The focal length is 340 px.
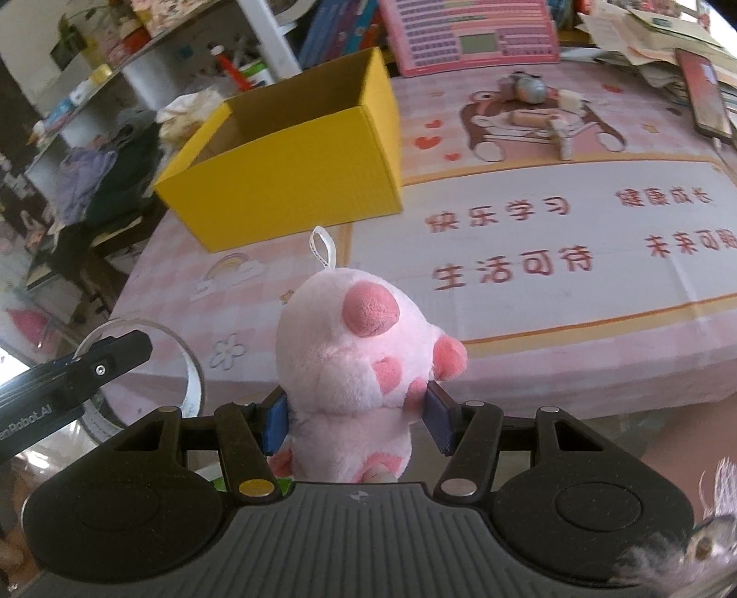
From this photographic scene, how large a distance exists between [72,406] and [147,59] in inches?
39.33

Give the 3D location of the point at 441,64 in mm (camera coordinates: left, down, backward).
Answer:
(-153, -441, -500)

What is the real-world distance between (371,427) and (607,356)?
182mm

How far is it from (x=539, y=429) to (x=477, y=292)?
7.48 inches

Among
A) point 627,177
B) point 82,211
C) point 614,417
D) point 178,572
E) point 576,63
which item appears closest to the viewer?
point 178,572

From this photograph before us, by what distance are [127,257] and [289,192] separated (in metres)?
0.568

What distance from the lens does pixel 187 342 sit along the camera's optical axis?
12.87 inches

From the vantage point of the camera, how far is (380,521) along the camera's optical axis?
49 mm

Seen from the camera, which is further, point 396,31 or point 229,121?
point 396,31

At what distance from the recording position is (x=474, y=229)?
0.931 ft

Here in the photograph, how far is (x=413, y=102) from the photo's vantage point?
46.1cm

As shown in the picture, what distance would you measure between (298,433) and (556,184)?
1.050ft

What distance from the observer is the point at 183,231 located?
0.464 metres

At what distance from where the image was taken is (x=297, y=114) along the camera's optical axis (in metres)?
0.436

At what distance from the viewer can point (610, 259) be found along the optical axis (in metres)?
0.222

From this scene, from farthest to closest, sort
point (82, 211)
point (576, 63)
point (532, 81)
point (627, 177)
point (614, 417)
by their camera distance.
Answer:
point (82, 211), point (576, 63), point (532, 81), point (627, 177), point (614, 417)

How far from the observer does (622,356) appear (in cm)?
18.3

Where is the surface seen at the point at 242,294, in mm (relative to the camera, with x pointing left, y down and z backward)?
(115, -12, -335)

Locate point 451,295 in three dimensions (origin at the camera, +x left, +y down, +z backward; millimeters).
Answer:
(-72, -9, -257)

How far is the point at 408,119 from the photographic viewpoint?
430 millimetres

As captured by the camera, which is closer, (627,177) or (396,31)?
(627,177)

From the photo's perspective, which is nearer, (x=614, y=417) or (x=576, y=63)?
(x=614, y=417)

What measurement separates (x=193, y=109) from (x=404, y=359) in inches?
24.88
